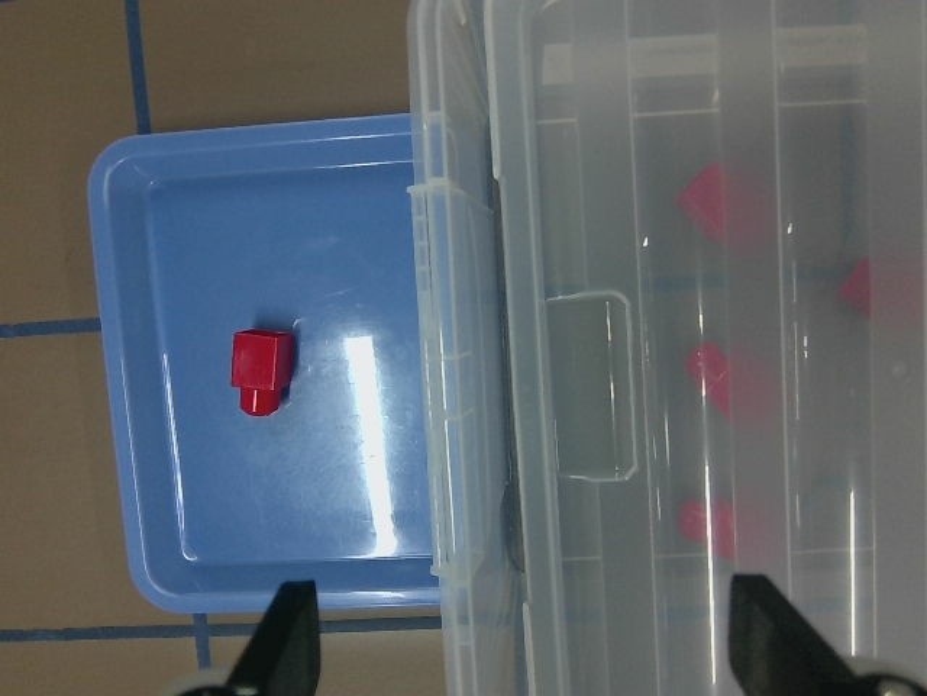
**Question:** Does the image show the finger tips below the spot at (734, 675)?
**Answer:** No.

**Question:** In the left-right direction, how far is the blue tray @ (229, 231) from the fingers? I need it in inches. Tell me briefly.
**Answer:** My estimate is 7.2 in left.

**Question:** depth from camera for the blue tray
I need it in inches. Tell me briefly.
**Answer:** Around 18.8 in.

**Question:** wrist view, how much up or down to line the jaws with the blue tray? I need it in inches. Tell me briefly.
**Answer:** Shift 4.3 in up to line up.

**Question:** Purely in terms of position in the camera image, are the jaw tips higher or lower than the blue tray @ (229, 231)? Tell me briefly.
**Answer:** In the camera image, the jaw tips appear lower than the blue tray @ (229, 231).

